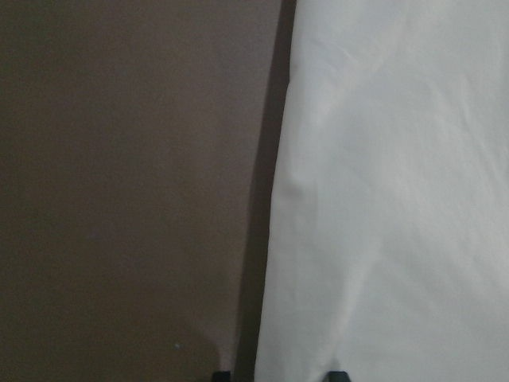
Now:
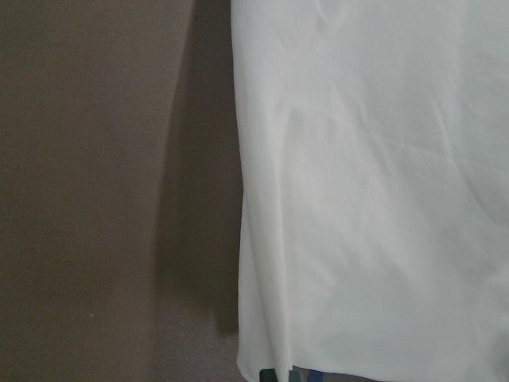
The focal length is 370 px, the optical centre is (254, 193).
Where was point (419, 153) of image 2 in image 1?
out of view
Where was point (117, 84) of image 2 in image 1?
[200, 89]
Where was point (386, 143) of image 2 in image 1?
[489, 149]
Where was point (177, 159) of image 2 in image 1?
[265, 170]
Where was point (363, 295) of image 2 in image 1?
[469, 324]
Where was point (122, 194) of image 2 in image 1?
[208, 210]
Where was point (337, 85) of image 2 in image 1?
[435, 84]
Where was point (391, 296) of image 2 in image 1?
[499, 325]
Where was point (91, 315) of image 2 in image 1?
[176, 346]
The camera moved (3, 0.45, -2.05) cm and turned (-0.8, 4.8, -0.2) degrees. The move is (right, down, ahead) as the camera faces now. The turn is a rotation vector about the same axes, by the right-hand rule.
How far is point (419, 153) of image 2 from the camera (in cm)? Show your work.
In image 1: out of view, so can't triangulate
Depth ≈ 25.3 cm
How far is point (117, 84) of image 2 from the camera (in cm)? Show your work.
In image 1: (200, 89)
Lens distortion: small
With the camera's turn undone = (200, 89) rotated by (0.8, -4.8, 0.2) degrees = (168, 81)
Shift in x = 168 - 117 = 51 px
Pixels from centre = 168 - 254 = -86 px
Depth = (focal length × move right - pixels from centre × move ahead) / shift = (370 × 3 - (-86) × (-2.05)) / 51 = (1110 - 176.3) / 51 = 933.7 / 51 = 18.3 cm
